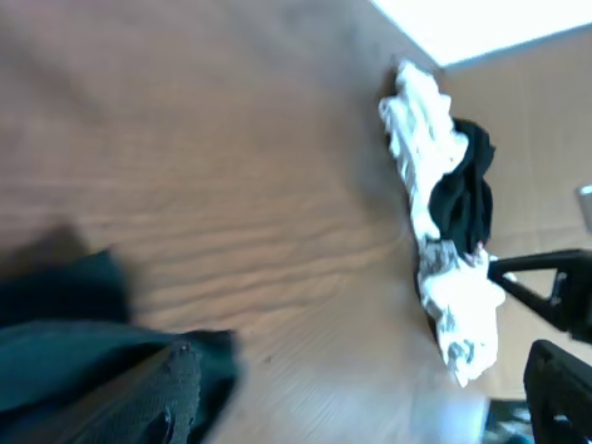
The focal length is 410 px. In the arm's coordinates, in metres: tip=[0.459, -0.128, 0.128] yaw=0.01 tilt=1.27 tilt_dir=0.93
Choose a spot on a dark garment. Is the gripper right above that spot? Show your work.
Dark garment: pixel (48, 344)
Going straight down, the gripper lands at: (88, 368)
Gap right in the image ≈ -0.017 m
Gap up in the image ≈ 0.006 m
Image right, in the arm's axes = (cos(yaw), sin(yaw)) = (cos(0.01), sin(0.01)) = (1.000, 0.010)
Image up, in the arm's axes = (-sin(yaw), cos(yaw)) = (-0.010, 1.000)
Move = gap right · image right + gap up · image up = -0.017 · (1.000, 0.010) + 0.006 · (-0.010, 1.000) = (-0.017, 0.006) m
Goal = tip + move = (0.459, -0.128) + (-0.017, 0.006) = (0.442, -0.122) m
Distance to move = √((-0.017)² + 0.006²) = 0.018 m
Lined up (within 0.02 m)? 0.018 < 0.02, so yes
